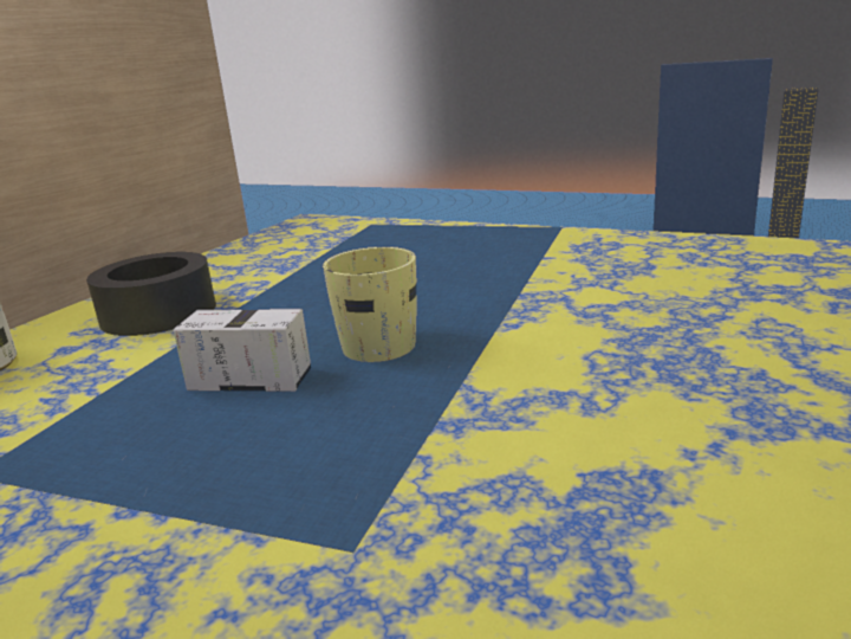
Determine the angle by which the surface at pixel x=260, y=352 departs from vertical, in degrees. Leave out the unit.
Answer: 0
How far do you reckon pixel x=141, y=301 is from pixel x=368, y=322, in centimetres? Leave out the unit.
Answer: 23.9
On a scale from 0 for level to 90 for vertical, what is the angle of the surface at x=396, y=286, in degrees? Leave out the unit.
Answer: 87
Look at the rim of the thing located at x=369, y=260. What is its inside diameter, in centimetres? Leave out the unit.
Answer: 6.9
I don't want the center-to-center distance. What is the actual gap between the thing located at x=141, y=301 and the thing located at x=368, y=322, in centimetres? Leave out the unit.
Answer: 16.8
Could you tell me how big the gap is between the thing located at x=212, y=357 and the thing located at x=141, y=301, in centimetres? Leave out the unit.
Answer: 11.3
